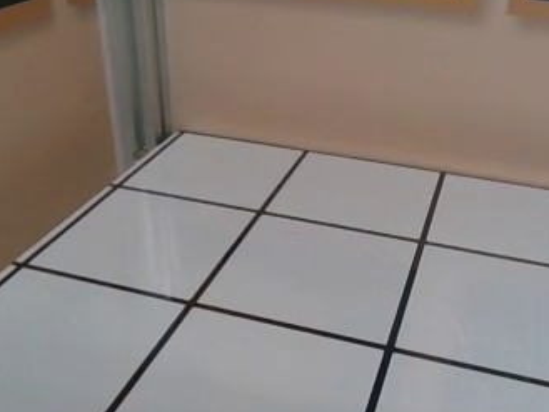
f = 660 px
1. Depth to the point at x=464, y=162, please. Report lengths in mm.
I'd say 487 mm.
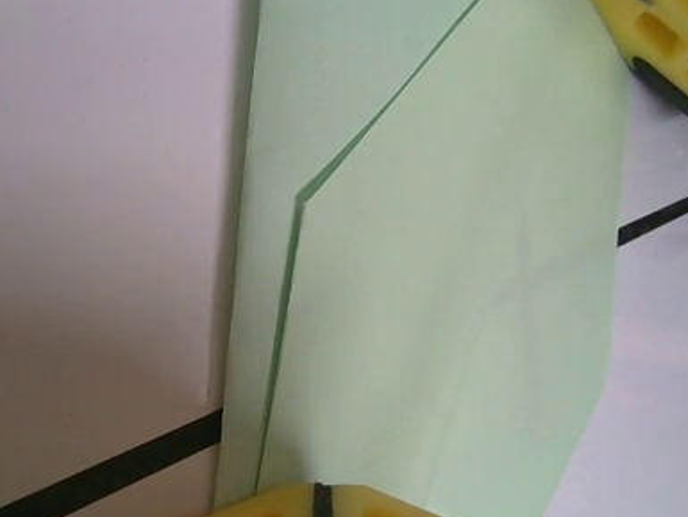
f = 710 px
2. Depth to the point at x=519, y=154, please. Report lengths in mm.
I'd say 120 mm.
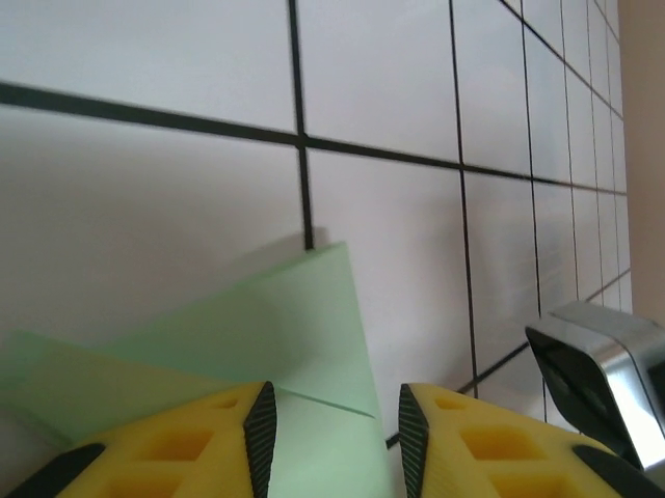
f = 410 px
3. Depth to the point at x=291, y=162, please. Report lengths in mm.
I'd say 113 mm.
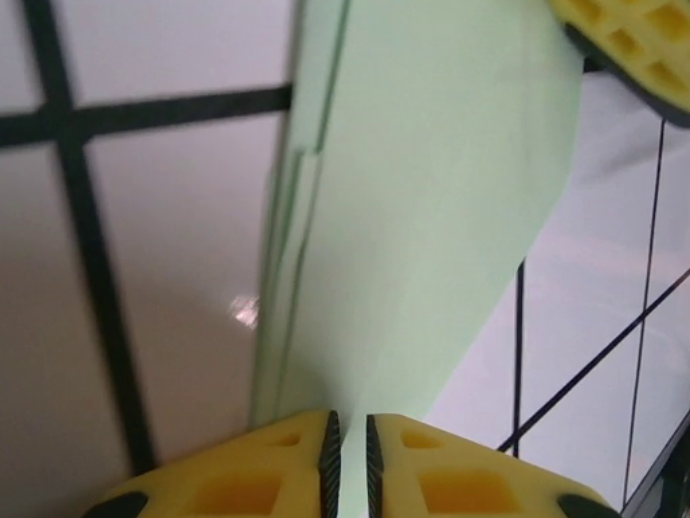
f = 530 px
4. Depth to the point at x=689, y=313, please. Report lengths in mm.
I'd say 268 mm.
